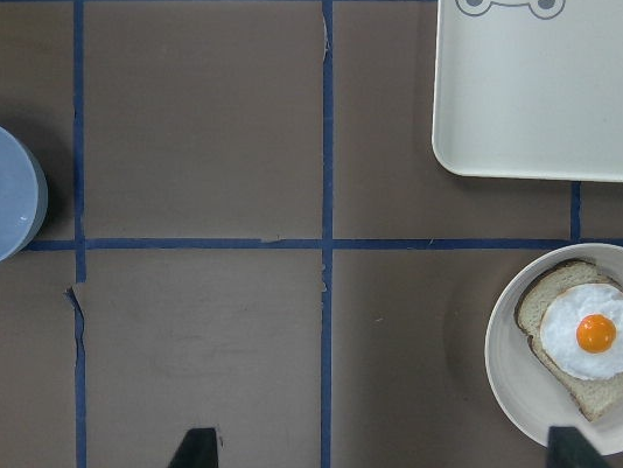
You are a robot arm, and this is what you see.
The gripper needs to line up with the bread at (593,396); what side-to-side move does that take? (Unit: cm) My estimate is 22.8 centimeters to the right.
The plate at (533,399) - right of the hand or not? yep
Forward distance along the gripper's axis, fingertips to the bread at (593,396)? (Unit: cm) The bread at (593,396): 34.1 centimeters.
how much further does the gripper need to advance to be level with the plate at (533,399)
(Unit: cm) I'd say 35.1 centimeters.
